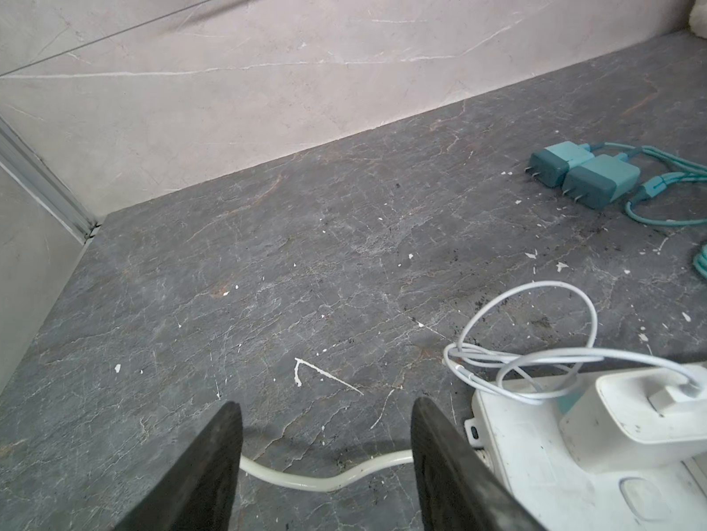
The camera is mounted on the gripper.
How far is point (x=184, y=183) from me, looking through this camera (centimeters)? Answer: 54.1 cm
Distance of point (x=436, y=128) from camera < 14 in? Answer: No
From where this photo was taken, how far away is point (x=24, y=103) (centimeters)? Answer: 40.3 cm
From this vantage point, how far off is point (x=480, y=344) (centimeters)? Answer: 25.5 cm
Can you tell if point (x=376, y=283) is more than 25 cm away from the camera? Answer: Yes
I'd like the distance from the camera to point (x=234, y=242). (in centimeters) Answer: 39.5 cm
